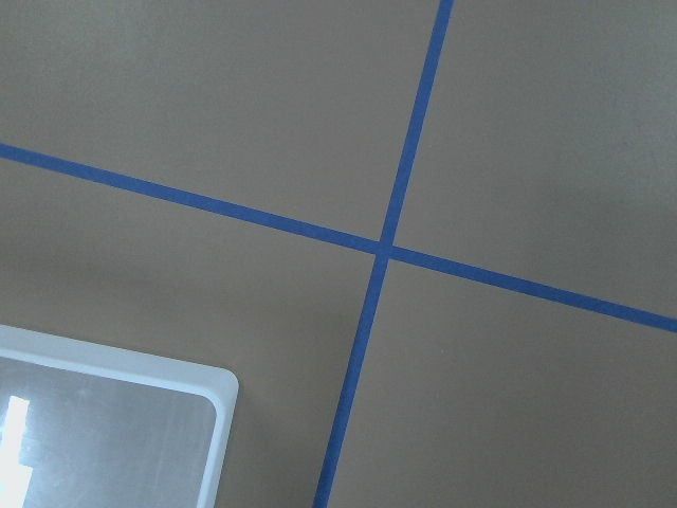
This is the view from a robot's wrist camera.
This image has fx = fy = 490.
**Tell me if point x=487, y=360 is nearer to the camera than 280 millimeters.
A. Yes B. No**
B

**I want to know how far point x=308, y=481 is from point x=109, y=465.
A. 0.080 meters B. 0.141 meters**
B

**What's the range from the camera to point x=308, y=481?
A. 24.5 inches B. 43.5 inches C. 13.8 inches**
C

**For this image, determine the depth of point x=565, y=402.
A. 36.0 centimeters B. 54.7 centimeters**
A

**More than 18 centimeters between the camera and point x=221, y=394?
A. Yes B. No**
A

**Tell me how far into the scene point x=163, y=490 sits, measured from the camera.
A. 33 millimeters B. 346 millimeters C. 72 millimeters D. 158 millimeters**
B

